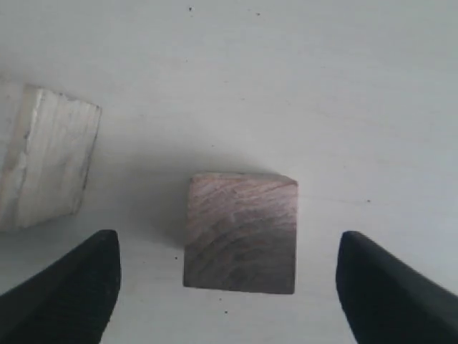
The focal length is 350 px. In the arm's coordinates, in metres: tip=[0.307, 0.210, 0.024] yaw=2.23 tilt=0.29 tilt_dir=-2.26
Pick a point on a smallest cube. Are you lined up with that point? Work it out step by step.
Smallest cube: at (241, 232)
Going straight down, the gripper lands at: (232, 257)
Gap right in the picture ≈ 0.002 m
Gap up in the picture ≈ 0.010 m
Picture right, in the arm's axes = (cos(yaw), sin(yaw)) = (cos(2.23), sin(2.23)) = (-0.612, 0.790)
Picture up, in the arm's axes = (-sin(yaw), cos(yaw)) = (-0.790, -0.612)
Move = gap right · picture right + gap up · picture up = 0.002 · (-0.612, 0.790) + 0.010 · (-0.790, -0.612) = (-0.009, -0.005) m
Target = tip + move = (0.307, 0.210) + (-0.009, -0.005) = (0.298, 0.205) m
Distance to move = √((-0.009)² + (-0.005)²) = 0.010 m
Lined up (within 0.02 m)? 0.010 < 0.02, so yes
